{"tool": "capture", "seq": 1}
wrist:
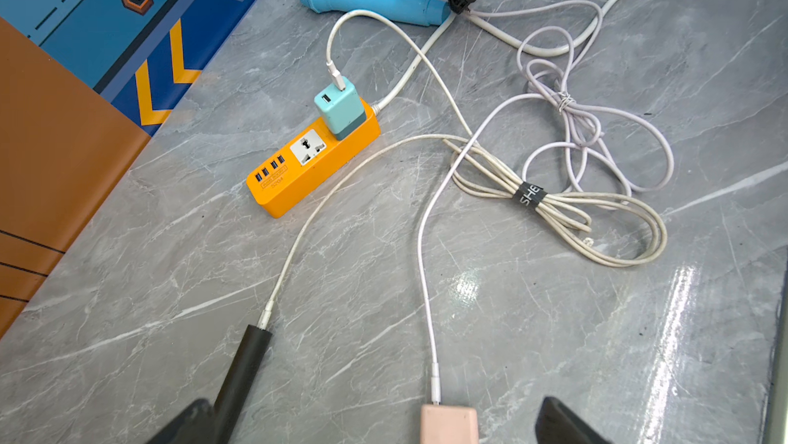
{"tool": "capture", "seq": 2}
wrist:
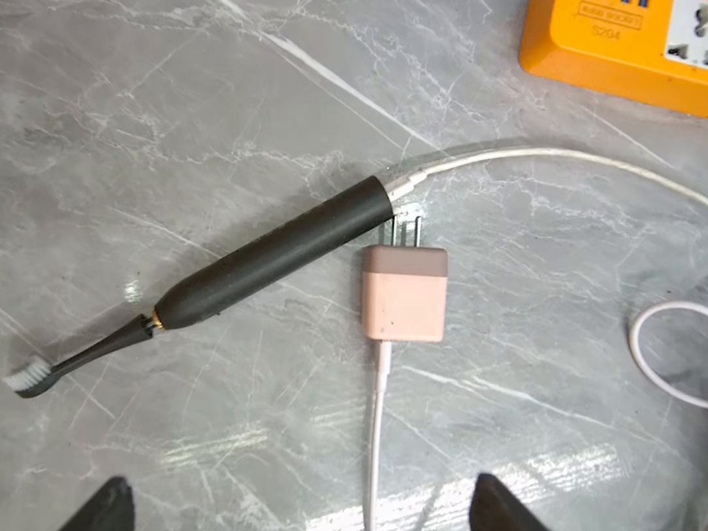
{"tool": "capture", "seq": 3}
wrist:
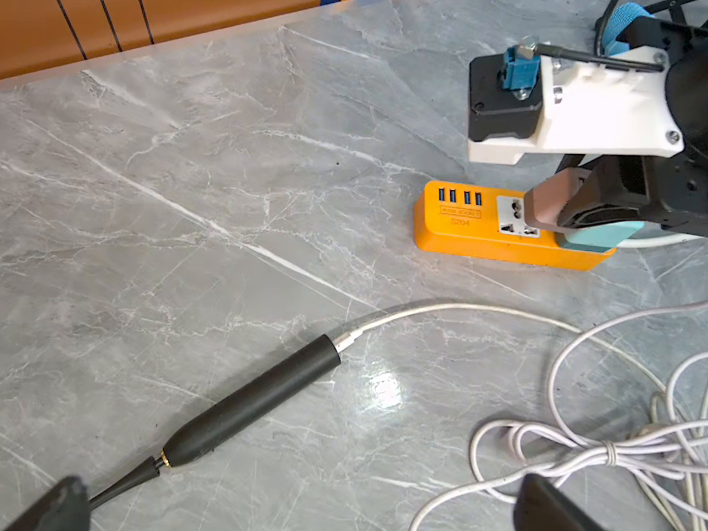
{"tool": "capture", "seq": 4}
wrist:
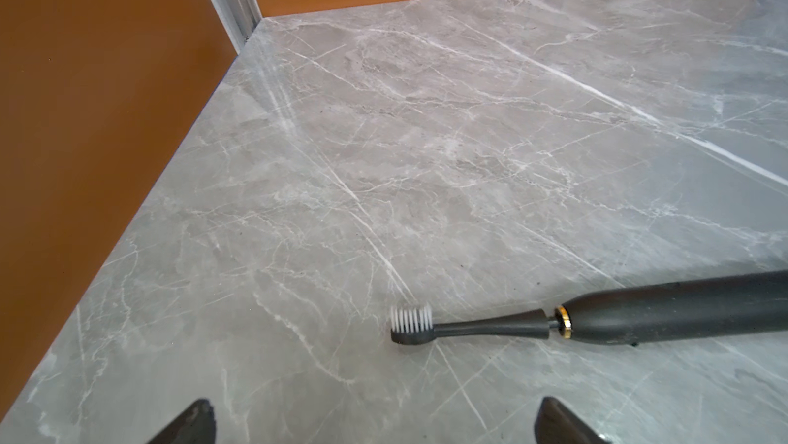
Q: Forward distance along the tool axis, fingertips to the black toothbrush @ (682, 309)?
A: Approximately 52 millimeters.
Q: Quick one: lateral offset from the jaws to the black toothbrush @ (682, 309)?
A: 134 millimeters right.
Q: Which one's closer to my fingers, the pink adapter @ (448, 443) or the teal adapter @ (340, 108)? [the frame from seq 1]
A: Go with the pink adapter.
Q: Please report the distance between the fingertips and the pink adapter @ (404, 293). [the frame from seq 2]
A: 142 millimeters in a straight line.
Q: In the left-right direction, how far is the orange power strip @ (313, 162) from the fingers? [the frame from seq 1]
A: 69 millimeters left, more or less.
